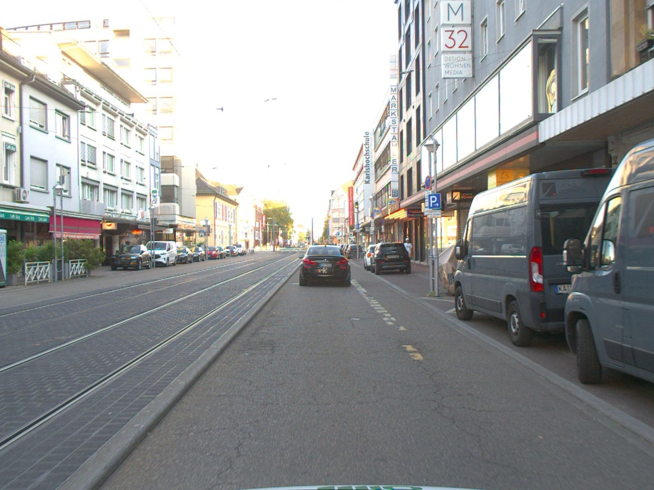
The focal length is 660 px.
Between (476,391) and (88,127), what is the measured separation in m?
45.9

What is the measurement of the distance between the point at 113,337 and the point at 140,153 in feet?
176

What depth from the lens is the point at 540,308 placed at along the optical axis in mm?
9008

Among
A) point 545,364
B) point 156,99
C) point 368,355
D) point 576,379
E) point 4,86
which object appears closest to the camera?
point 576,379

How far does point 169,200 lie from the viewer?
248 ft

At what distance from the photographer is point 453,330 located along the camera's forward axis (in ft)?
38.3

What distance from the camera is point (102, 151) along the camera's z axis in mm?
49663

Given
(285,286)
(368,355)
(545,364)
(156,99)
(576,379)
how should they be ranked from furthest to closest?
(156,99) > (285,286) > (368,355) > (545,364) > (576,379)

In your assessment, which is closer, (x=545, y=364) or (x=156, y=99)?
(x=545, y=364)

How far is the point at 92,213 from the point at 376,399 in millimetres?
42434

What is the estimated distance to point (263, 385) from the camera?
714 cm

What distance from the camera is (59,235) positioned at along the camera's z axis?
1476 inches

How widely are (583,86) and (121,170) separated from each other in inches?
1805

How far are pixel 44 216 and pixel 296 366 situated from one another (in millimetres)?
30591

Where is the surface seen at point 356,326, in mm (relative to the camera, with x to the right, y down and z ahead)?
(541, 1437, 12260)

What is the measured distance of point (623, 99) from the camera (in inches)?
426

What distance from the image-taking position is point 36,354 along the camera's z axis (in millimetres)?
9091

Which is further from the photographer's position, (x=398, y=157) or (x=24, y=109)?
(x=398, y=157)

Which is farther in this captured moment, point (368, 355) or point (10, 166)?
point (10, 166)

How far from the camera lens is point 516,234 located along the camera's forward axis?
978 centimetres

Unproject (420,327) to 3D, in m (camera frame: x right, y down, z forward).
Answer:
(1.70, 1.43, 12.02)

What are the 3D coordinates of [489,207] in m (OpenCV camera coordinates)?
(2.78, -0.61, 11.23)

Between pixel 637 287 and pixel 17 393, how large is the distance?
604cm
